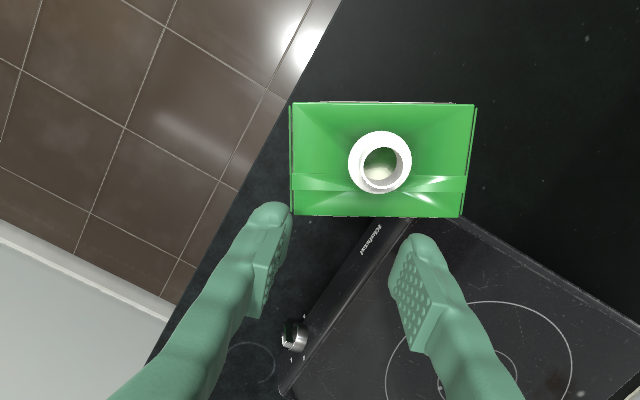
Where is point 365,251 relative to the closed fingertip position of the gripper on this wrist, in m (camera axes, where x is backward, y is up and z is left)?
(-0.207, -0.035, -0.040)

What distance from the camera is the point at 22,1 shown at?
1.080 metres

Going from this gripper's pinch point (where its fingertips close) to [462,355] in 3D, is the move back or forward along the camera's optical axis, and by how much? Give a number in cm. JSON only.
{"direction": "back", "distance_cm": 4.9}

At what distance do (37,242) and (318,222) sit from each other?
1514mm

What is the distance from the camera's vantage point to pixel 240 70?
1.130 m

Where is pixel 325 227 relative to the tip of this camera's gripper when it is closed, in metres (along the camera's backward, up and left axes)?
(-0.241, -0.012, 0.003)

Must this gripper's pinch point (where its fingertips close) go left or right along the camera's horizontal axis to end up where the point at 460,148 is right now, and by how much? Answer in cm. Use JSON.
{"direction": "right", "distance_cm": 6.1}

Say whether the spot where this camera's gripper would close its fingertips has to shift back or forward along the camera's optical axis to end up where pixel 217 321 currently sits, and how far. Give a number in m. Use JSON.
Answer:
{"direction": "back", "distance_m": 0.059}

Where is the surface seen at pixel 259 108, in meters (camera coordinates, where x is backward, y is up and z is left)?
(-1.166, 0.342, 0.226)

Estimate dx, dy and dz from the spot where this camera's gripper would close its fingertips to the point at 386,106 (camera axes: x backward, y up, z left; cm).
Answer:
(-1.7, 6.6, -2.3)

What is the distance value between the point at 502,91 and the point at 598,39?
100 mm

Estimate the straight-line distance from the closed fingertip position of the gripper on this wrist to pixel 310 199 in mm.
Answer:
40

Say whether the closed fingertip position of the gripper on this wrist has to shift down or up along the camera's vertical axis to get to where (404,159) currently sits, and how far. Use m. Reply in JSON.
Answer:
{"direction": "up", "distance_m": 0.040}

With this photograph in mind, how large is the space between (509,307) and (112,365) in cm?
125.5

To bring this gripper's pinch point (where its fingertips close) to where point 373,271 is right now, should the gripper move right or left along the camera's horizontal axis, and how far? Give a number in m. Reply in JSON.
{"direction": "right", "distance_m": 0.045}

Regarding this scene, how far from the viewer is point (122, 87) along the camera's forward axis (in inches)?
45.47

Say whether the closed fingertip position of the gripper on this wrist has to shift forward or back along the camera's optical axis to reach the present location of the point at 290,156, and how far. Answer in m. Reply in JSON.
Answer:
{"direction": "forward", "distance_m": 0.026}

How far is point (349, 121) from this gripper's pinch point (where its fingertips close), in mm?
63

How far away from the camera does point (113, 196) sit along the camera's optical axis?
1274 mm

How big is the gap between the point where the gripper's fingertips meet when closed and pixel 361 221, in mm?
241
